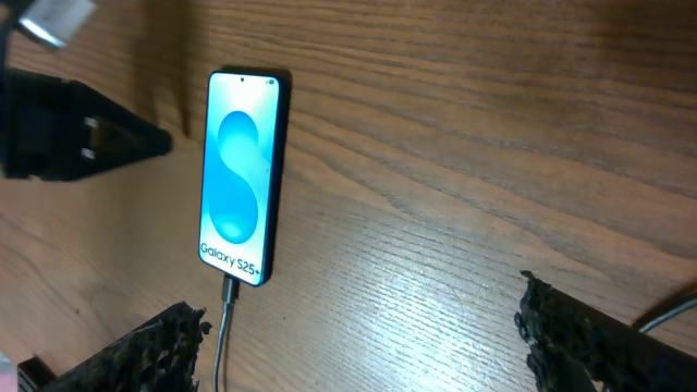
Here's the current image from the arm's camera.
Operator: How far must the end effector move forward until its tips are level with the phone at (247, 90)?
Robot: 18.8 centimeters
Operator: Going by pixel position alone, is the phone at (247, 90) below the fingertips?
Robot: No
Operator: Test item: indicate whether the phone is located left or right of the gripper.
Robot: Left
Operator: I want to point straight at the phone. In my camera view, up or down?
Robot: Up
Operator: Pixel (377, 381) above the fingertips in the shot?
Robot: No
